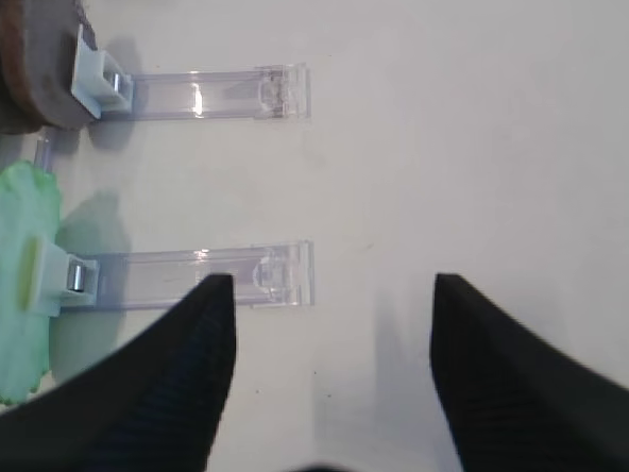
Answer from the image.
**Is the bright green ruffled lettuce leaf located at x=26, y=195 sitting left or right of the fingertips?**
left

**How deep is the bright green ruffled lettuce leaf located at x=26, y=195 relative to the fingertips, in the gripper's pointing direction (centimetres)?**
14.2cm ahead.

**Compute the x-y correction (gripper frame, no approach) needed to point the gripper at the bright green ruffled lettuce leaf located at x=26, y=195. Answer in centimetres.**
It's 15.4cm to the left and 2.6cm down in the gripper's frame.

